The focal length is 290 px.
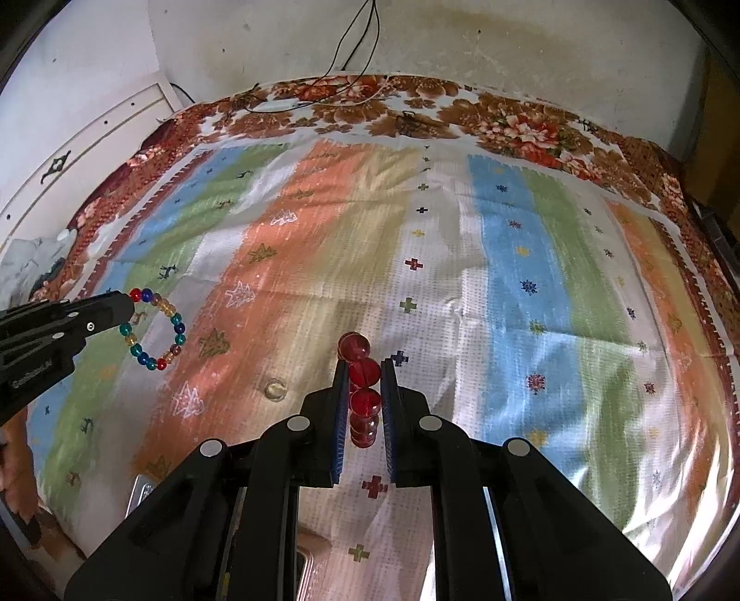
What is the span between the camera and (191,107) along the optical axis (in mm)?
735

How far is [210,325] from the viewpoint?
11.12 inches

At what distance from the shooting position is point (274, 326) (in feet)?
0.920

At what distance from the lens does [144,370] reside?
0.794ft

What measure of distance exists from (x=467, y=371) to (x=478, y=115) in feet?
2.251

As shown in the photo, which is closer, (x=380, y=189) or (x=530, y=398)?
(x=530, y=398)

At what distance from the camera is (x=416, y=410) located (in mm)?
84

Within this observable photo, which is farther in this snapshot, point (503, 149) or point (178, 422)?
point (503, 149)

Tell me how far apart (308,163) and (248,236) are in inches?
8.08

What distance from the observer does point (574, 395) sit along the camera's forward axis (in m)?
0.223

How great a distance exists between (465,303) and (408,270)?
73 millimetres

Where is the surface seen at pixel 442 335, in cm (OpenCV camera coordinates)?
(7.2, 3.2, 26.9)

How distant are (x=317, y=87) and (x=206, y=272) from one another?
0.753 meters

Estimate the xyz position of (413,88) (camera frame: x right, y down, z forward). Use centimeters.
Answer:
(13.1, -63.1, 65.3)

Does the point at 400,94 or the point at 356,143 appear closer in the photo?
the point at 356,143

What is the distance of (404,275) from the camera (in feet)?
1.010

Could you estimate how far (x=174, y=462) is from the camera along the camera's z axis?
19.0cm
